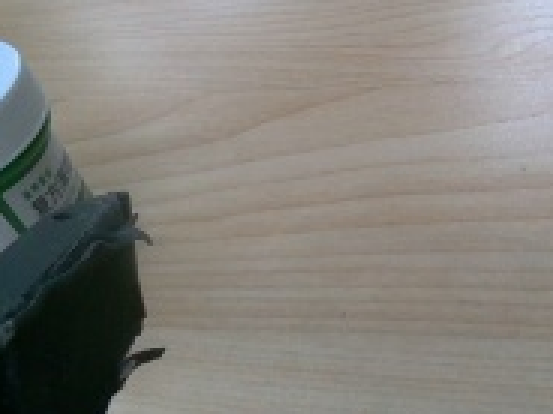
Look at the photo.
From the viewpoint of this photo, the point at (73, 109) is 22.2 cm away.
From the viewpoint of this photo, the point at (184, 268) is 16.2 cm away.
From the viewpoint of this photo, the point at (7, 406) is 6.7 cm away.
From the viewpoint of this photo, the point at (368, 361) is 13.2 cm away.
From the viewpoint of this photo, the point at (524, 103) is 17.2 cm away.
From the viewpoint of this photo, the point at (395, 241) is 15.2 cm away.
